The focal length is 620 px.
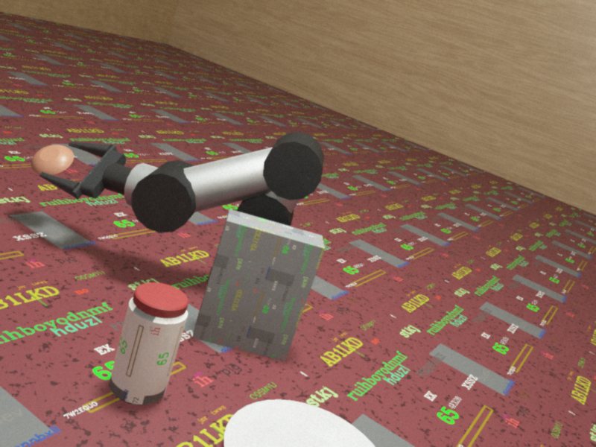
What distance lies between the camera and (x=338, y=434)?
35.26 inches

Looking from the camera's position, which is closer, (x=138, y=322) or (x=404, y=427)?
(x=138, y=322)

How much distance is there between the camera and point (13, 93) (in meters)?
2.17

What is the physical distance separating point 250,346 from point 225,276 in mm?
136

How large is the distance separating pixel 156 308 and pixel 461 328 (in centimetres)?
86.8

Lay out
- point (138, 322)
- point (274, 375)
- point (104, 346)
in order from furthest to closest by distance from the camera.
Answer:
point (274, 375)
point (104, 346)
point (138, 322)

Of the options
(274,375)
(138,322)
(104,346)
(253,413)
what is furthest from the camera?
(274,375)

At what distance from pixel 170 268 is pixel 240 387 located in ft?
1.27

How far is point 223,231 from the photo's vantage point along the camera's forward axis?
0.98 metres

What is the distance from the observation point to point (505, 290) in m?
1.82

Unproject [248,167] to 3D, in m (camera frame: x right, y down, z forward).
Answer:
(-0.089, -0.100, 1.121)

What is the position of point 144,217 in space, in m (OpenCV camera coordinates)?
(-0.269, -0.010, 1.092)

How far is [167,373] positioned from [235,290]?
20.8 centimetres

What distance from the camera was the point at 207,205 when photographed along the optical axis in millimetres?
1127

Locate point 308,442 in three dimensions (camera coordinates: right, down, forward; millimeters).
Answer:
(14, 306, 867)

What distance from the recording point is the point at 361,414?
982 mm

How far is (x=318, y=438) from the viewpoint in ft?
2.90

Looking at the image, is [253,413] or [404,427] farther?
[404,427]

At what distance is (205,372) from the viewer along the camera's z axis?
0.96 metres

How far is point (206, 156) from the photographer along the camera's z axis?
2.19 meters

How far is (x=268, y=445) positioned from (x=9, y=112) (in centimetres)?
153.7

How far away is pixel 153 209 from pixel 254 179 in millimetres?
187

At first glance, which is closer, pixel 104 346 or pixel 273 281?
pixel 104 346
